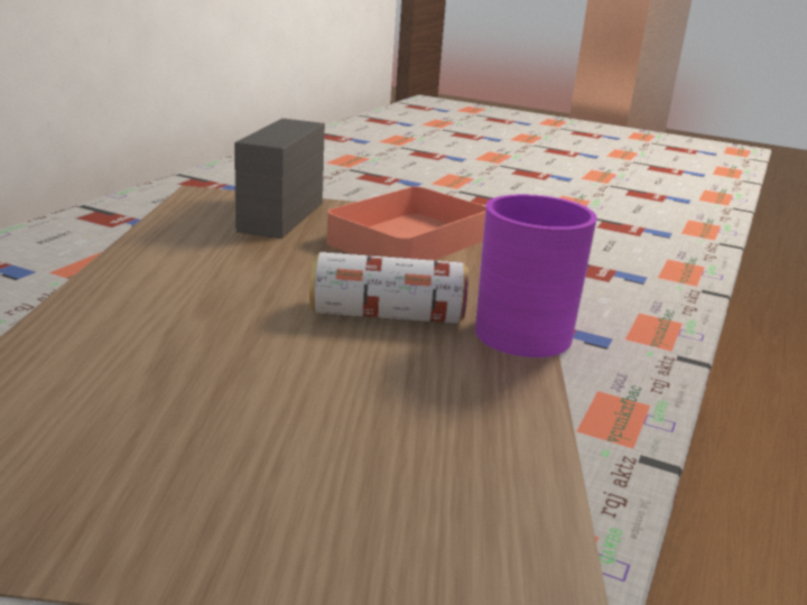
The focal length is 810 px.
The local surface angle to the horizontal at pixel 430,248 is 90 degrees.
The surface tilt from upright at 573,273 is 2 degrees.
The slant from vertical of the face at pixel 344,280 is 31 degrees.
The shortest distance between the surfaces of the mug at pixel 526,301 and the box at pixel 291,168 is 26 cm.
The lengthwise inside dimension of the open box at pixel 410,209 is 16 cm.
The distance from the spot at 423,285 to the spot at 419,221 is 29 cm.
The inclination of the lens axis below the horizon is 24 degrees.
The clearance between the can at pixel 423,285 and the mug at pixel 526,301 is 1 cm.
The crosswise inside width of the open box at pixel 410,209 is 11 cm.
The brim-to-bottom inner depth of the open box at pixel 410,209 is 3 cm.
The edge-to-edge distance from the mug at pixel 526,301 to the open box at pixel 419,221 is 12 cm.
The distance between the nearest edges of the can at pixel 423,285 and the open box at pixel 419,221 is 8 cm.
